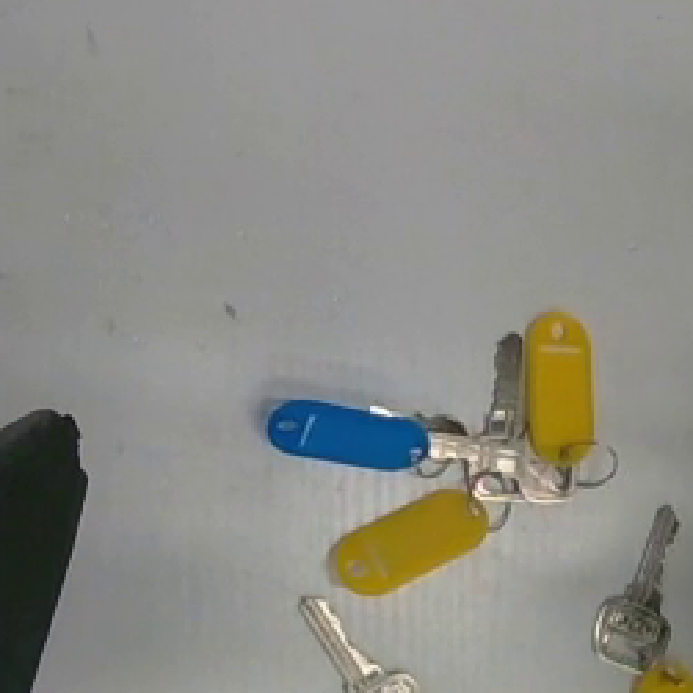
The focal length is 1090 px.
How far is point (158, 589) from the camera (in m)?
0.305
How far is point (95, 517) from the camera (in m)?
0.304
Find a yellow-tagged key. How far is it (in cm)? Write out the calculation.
Location: (443, 525)
Endpoints: (337, 577), (478, 507)
Size in the image = √((478 - 337)² + (577 - 507)²) = 157 px
True size ≈ 4.7 cm
Distance = focal length · true size / size in the image = 1090 · 4.7 / 157 = 32.6 cm
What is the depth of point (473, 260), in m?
0.346
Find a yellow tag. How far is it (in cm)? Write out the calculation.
Location: (559, 352)
Endpoints: (560, 313), (560, 462)
Size in the image = 462 - 313 = 149 px
True size ≈ 4.8 cm
Distance = focal length · true size / size in the image = 1090 · 4.8 / 149 = 35.1 cm
